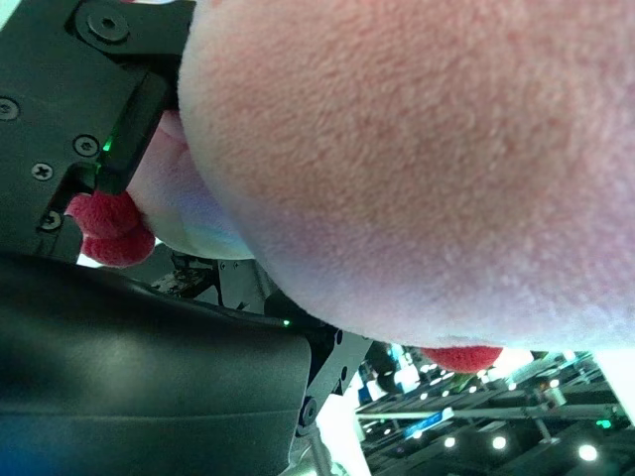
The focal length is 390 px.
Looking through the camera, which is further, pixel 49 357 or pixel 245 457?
pixel 245 457

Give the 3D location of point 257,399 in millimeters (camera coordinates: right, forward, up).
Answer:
(-12, 73, -30)

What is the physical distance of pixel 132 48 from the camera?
0.224ft

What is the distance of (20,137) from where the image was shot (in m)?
0.060

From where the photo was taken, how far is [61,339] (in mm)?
52

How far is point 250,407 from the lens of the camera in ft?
0.235

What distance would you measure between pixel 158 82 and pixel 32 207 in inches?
1.19

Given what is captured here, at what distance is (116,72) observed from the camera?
67 millimetres

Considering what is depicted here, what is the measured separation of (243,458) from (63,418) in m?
0.034

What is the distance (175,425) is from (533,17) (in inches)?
3.13

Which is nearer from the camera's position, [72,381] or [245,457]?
[72,381]

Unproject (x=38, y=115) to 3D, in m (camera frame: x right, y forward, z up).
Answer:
(-0.045, 0.061, 0.020)

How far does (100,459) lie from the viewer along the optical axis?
5.5cm

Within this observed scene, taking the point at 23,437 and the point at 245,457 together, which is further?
the point at 245,457

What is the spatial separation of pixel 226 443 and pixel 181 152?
2.49 inches

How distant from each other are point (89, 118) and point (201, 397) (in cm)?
5.0

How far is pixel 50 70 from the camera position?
0.206 ft

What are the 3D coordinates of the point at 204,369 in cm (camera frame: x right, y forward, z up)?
(-1.9, 6.4, -2.1)

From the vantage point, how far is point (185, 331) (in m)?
0.063

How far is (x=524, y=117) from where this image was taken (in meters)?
0.053

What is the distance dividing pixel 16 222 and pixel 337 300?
0.053 m
